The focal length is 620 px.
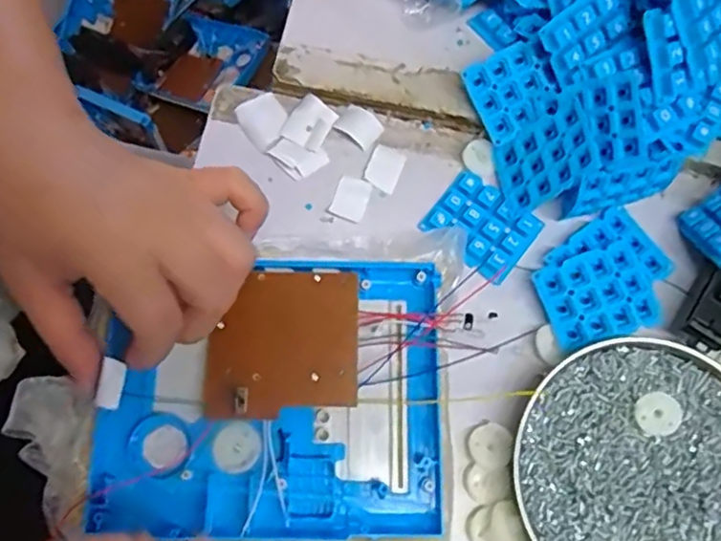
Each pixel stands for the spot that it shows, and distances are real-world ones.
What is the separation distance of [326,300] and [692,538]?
0.713ft

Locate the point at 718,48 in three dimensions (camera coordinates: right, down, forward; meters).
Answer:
(0.197, -0.122, 0.340)

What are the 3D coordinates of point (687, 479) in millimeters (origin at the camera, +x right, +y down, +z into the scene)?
(169, 108, 321)

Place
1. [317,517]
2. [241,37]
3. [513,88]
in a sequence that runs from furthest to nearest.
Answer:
[241,37] → [513,88] → [317,517]

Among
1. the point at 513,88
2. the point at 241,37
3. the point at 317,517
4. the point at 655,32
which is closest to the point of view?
the point at 317,517

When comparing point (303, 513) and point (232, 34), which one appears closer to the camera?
point (303, 513)

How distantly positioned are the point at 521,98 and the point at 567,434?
0.196 metres

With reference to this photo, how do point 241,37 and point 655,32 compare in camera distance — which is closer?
point 655,32

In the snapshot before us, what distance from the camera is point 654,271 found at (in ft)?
1.180

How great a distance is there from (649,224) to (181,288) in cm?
28.3

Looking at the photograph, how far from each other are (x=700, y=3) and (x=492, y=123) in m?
0.122

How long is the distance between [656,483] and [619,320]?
0.283ft

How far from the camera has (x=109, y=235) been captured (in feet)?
0.836

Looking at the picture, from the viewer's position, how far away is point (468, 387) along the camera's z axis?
34.9cm

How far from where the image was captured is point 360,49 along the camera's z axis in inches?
15.28

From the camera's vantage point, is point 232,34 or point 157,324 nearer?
point 157,324

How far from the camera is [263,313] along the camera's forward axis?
314 mm

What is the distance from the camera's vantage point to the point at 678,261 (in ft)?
1.209

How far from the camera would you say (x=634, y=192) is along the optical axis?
35.6 cm

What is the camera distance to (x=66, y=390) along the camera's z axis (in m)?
0.307

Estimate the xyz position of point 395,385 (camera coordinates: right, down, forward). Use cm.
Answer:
(1.7, 5.8, 31.0)

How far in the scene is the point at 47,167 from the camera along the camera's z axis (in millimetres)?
258

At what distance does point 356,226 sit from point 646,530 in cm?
22.1
